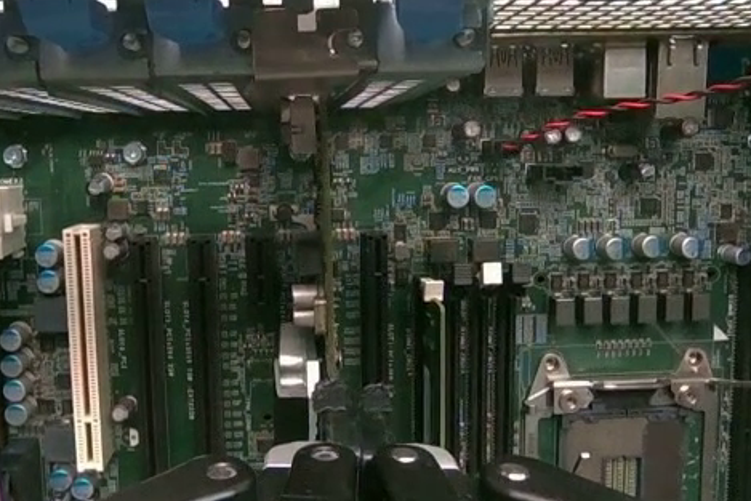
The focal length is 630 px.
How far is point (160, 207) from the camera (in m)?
0.225
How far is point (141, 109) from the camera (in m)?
0.202
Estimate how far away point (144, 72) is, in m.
0.116
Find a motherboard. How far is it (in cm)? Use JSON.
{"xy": [240, 285], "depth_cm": 23.0}
